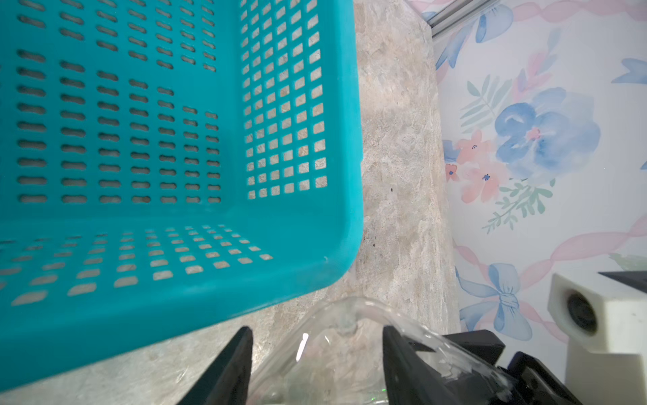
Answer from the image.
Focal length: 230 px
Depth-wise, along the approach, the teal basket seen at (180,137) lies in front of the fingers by 10.5 cm.
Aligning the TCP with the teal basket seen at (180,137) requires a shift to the left.
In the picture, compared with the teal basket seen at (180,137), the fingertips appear lower.
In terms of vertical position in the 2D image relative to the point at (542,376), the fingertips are further up.
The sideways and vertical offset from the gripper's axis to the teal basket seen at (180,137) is 10.0 cm left and 5.6 cm up.
